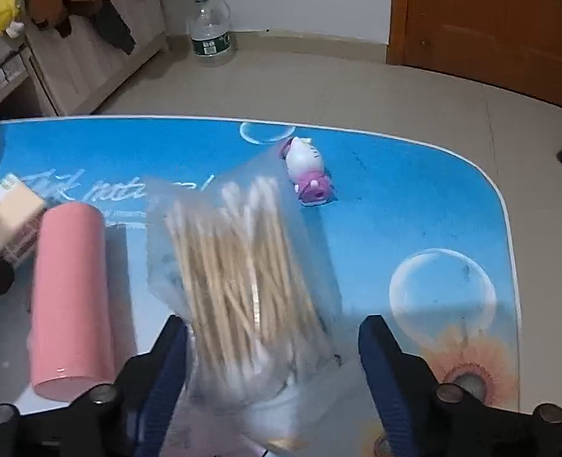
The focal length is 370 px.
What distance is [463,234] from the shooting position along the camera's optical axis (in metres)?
0.164

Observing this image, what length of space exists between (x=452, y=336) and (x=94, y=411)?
0.424 ft

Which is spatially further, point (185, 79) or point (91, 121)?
point (185, 79)

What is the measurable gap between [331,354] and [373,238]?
0.060m

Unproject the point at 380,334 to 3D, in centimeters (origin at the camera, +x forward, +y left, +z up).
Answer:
(9.7, -2.8, -3.0)

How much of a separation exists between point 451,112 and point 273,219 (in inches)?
46.54

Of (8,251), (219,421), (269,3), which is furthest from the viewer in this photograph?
(269,3)

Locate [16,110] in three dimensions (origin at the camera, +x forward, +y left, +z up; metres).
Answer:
(0.950, 0.887, 0.396)

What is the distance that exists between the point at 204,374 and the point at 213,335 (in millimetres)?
15

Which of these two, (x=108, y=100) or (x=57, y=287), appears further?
(x=108, y=100)

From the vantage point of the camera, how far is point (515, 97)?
115.3 centimetres

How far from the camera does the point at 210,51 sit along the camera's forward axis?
1327mm

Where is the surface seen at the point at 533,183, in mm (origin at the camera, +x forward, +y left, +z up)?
(894, -748, 131)

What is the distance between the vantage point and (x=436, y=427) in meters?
0.065

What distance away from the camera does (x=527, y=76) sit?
3.566 ft

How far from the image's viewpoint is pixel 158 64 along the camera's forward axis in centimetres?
146.6

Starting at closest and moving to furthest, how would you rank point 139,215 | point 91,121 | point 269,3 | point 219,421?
point 219,421 → point 139,215 → point 91,121 → point 269,3

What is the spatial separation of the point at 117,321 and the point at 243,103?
1.160 meters

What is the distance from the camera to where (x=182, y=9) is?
136.3cm

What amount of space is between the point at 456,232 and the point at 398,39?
130.9 cm

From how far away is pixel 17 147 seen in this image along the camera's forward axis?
0.814 ft

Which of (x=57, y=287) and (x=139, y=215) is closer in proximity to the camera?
(x=57, y=287)

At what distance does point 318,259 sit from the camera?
16.2cm
